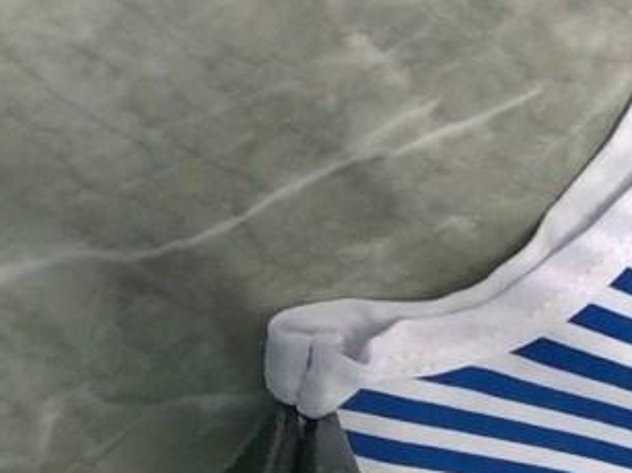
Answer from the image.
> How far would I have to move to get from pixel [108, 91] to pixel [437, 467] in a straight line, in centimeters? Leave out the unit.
9.5
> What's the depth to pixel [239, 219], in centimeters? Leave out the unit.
13.9
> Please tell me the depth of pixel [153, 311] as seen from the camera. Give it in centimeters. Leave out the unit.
13.8
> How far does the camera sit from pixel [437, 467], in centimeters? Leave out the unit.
16.0
